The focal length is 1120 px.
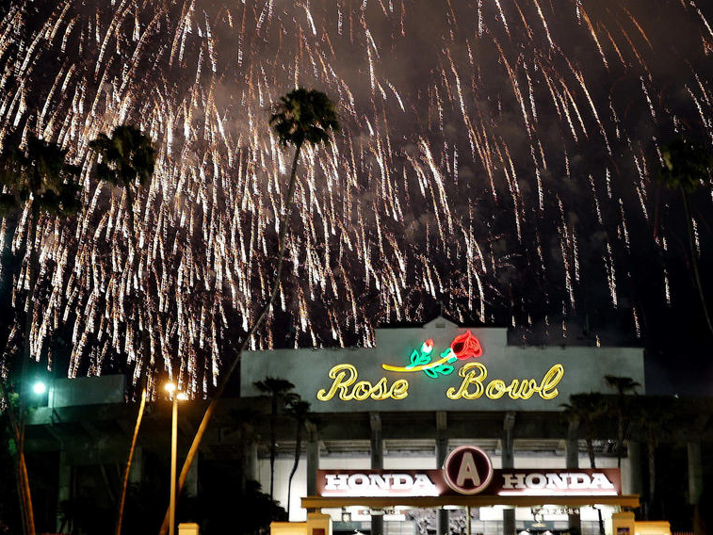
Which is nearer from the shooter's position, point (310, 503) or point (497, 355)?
point (310, 503)

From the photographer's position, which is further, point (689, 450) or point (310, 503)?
point (689, 450)

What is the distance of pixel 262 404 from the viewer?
68457 millimetres

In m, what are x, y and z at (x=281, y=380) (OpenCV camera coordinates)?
(-4.47, 6.73, 66.23)

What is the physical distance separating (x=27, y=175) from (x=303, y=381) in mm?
35149

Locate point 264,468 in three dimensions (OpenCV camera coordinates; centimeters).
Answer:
(-637, 1387, 7704)

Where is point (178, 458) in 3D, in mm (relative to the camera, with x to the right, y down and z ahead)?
(-11891, 12743, 74554)

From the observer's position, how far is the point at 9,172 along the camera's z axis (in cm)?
3740

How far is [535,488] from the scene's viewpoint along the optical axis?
34395 millimetres

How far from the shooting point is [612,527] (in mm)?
35821

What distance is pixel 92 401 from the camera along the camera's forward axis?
7358 cm

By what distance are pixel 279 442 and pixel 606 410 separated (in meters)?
21.3

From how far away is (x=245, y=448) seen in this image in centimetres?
7005

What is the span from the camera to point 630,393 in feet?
225

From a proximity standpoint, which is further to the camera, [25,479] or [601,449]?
[601,449]

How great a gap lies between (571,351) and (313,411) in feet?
54.5

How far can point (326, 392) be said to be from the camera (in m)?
69.6

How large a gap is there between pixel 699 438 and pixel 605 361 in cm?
801

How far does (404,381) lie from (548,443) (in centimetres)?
1245

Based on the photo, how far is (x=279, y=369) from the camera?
233 feet

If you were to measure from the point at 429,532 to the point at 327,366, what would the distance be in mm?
12950
